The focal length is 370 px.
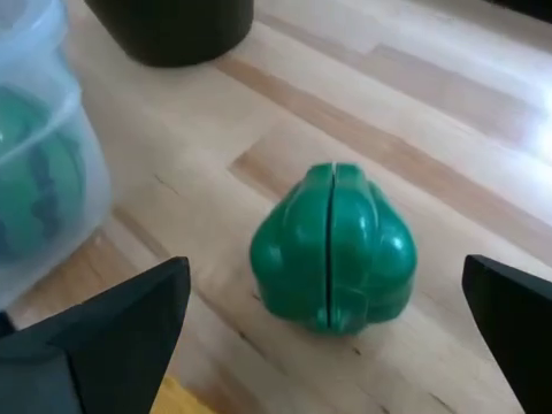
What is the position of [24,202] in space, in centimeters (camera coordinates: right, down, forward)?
(-7.3, -0.1, 11.2)

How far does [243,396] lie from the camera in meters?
0.118

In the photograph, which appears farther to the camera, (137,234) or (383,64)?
(383,64)

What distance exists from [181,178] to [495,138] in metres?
0.142

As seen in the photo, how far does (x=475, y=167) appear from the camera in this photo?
0.511 ft

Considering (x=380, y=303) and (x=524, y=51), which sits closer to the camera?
(x=380, y=303)

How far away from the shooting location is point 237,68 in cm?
20.4

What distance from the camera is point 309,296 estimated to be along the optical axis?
3.85 inches

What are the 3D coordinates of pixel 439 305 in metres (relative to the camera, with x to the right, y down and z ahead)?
(0.057, 0.034, 0.127)

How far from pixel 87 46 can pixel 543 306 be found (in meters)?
0.254

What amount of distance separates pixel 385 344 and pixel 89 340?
0.092m

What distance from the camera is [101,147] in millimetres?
182

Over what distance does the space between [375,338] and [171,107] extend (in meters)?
0.145

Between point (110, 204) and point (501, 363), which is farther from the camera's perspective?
point (110, 204)

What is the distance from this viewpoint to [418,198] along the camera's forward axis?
0.151 meters

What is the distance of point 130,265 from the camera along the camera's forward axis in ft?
0.482

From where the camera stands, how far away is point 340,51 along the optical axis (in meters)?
0.204

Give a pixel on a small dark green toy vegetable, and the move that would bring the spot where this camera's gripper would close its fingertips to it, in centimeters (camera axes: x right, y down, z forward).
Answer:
(331, 263), offset (-0.2, -0.4, -1.4)
